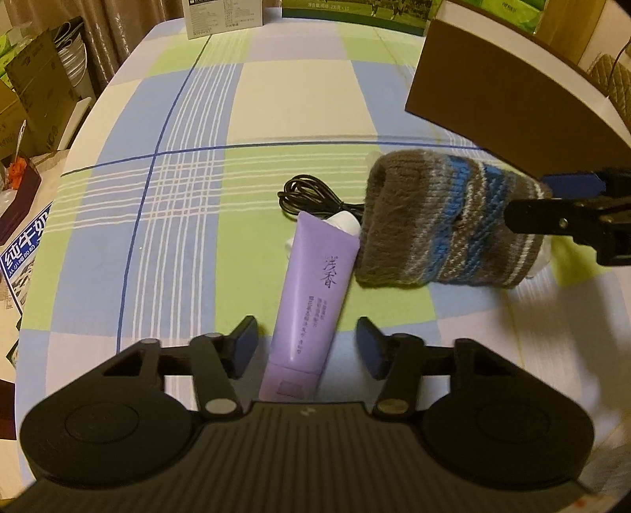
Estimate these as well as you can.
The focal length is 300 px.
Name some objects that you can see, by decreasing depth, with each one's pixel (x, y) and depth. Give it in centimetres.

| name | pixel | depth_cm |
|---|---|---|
| white small box | [203, 17] | 34.5 |
| brown box | [474, 79] | 21.7 |
| black coiled cable | [308, 193] | 21.3 |
| purple squeeze tube | [323, 255] | 16.7 |

